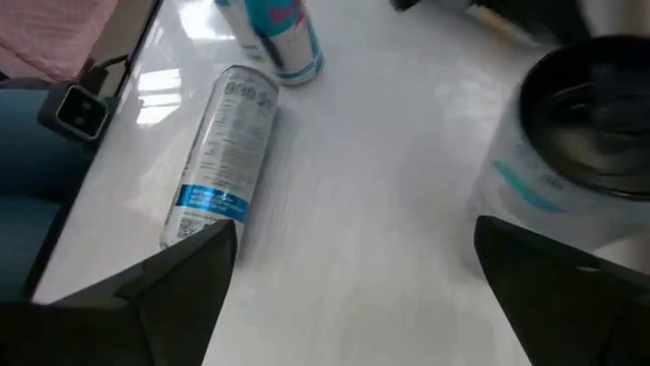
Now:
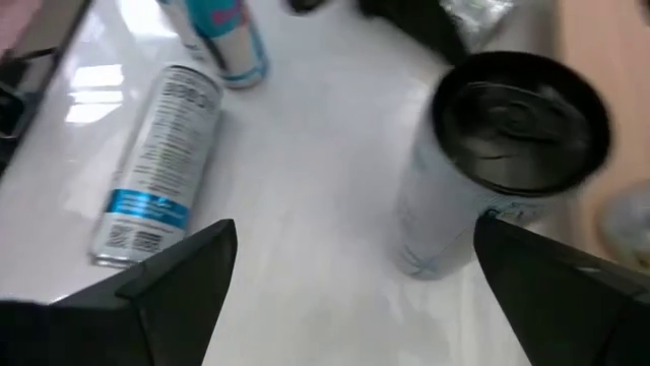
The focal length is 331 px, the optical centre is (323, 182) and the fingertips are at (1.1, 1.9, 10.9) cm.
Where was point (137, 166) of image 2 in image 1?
[202, 162]
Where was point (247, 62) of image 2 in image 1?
[303, 59]
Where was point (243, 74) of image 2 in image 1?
[299, 71]
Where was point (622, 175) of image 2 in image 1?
out of view
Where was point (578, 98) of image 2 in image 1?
out of view
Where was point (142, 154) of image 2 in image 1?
[207, 150]
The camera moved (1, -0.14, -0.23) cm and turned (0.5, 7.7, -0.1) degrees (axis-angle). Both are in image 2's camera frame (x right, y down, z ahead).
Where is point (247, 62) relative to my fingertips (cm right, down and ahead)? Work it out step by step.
Match in image 1: (303, 59)
Lens distortion: small
Corrected for the turn = (303, 59) rotated by (-0.5, -7.7, 0.1) degrees = (258, 60)
Disparity in x = 258 - 247 = 11 px
Pixels from centre = 258 - 323 = -65 px
Depth = (focal length * move right - pixels from centre * move ahead) / disparity = (331 * 1 - (-65) * (-0.23)) / 11 = (331 - 14.95) / 11 = 316.05 / 11 = 28.7 cm
Right of the camera = (x - centre x) * depth / focal length = (247 - 323) * 28.7 / 331 = -6.6 cm
Down from the camera = (y - centre y) * depth / focal length = (62 - 182) * 28.7 / 331 = -10.4 cm
Offset = (right, down, depth) - fingertips = (-6.6, -10.4, 28.7) - (1.1, 1.9, 10.9) = (-7.7, -12.3, 17.8) cm
Between the fingers? no
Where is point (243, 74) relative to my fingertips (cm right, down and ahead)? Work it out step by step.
Match in image 1: (299, 71)
Lens distortion: small
Corrected for the turn = (299, 71) rotated by (-0.5, -7.7, 0.1) degrees = (254, 72)
Disparity in x = 254 - 243 = 11 px
Pixels from centre = 254 - 323 = -69 px
Depth = (focal length * move right - pixels from centre * move ahead) / disparity = (331 * 1 - (-69) * (-0.23)) / 11 = (331 - 15.87) / 11 = 315.13 / 11 = 28.6 cm
Right of the camera = (x - centre x) * depth / focal length = (243 - 323) * 28.6 / 331 = -6.9 cm
Down from the camera = (y - centre y) * depth / focal length = (74 - 182) * 28.6 / 331 = -9.3 cm
Offset = (right, down, depth) - fingertips = (-6.9, -9.3, 28.6) - (1.1, 1.9, 10.9) = (-8.0, -11.2, 17.7) cm
Between the fingers? no
